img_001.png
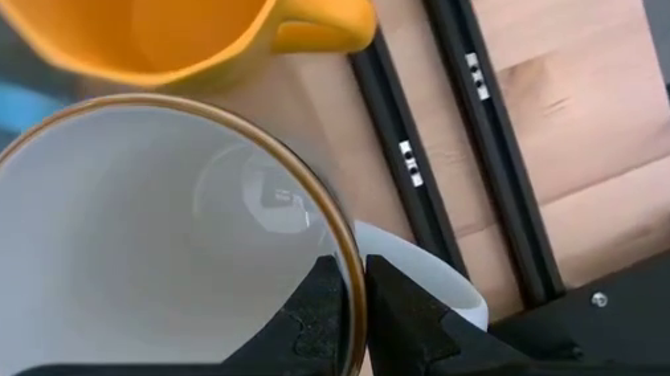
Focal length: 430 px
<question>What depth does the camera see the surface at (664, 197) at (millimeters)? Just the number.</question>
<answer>292</answer>
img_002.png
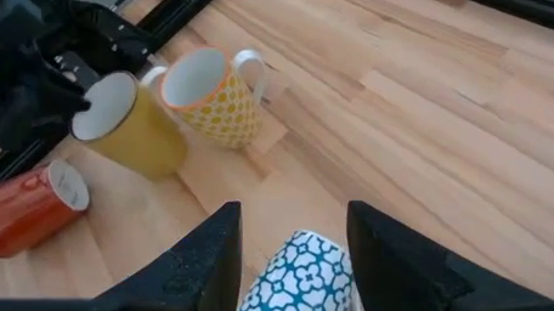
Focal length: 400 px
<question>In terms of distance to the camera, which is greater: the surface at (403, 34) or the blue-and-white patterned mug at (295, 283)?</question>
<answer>surface at (403, 34)</answer>
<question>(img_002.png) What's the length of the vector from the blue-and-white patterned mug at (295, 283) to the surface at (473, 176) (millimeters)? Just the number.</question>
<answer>193</answer>
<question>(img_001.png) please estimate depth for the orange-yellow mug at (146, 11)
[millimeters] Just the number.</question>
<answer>197</answer>
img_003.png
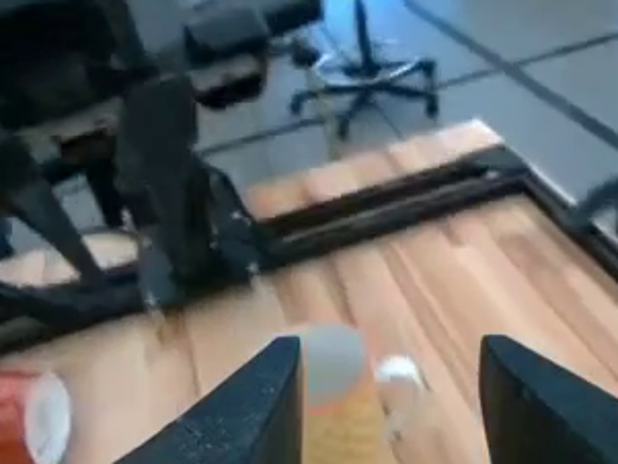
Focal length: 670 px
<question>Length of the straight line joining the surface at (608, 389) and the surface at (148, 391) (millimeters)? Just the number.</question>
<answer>391</answer>
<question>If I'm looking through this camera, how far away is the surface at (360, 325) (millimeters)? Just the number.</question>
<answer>617</answer>
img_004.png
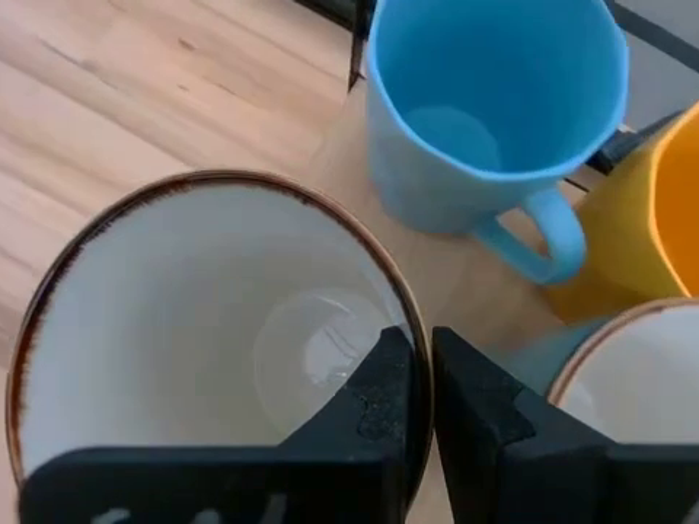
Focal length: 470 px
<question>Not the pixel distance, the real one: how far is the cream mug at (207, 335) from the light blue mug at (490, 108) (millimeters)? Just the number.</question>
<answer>168</answer>
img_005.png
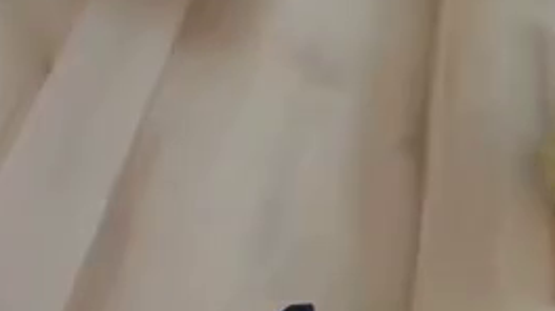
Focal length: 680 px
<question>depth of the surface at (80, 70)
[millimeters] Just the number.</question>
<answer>344</answer>
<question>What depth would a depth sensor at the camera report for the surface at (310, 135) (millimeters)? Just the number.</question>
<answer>345</answer>
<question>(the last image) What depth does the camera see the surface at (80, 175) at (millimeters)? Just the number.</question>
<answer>311</answer>
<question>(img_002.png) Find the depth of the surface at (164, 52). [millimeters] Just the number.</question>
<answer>633</answer>
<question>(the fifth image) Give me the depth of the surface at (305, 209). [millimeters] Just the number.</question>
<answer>320</answer>
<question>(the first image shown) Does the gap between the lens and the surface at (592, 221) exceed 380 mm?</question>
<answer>No.</answer>
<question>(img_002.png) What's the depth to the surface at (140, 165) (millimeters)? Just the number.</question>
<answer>463</answer>
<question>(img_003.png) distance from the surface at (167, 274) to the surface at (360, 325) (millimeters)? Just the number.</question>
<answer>215</answer>
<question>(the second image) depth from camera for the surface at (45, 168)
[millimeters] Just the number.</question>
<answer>485</answer>
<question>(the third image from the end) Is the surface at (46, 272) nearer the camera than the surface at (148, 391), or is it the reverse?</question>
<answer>surface at (148, 391)</answer>
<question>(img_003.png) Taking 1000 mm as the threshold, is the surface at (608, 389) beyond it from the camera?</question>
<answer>No.</answer>
